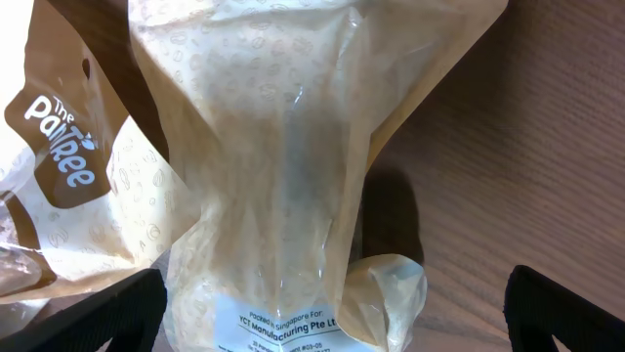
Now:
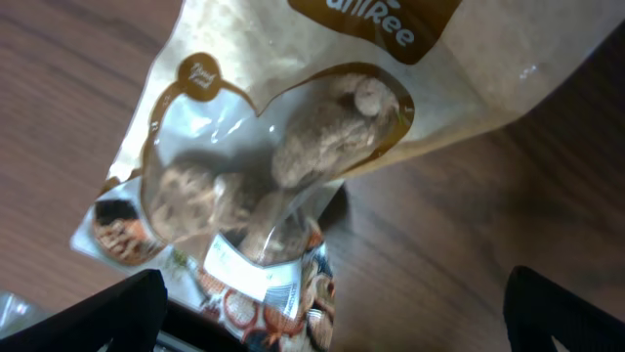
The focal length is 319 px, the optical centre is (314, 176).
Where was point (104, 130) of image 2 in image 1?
out of view
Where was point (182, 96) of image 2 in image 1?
out of view
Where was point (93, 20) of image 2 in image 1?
out of view
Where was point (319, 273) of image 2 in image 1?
out of view
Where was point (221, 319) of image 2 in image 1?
out of view
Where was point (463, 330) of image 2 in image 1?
out of view
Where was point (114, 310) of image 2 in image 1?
on the gripper
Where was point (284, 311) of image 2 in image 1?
out of view
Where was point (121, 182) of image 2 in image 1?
out of view
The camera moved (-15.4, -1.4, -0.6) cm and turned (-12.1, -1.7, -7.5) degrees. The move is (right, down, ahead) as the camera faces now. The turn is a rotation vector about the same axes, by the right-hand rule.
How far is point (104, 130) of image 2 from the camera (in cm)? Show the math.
Same point in image 1: out of view, so can't triangulate
Estimated depth ≈ 17.6 cm
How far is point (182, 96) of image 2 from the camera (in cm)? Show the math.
Same point in image 1: out of view, so can't triangulate
Estimated depth ≈ 16.0 cm
